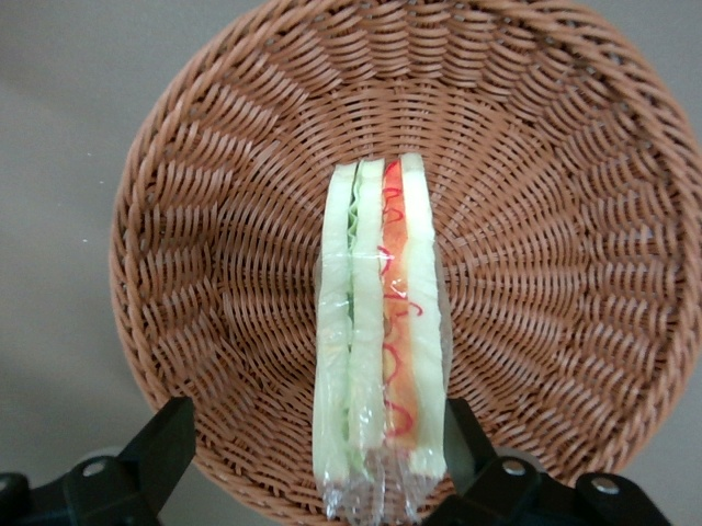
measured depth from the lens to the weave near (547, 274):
24.0 centimetres.
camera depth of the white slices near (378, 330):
15.9 centimetres.
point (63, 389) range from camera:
28.6 centimetres.
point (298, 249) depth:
24.8 centimetres.
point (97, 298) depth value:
27.3 centimetres.
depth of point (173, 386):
23.1 centimetres.
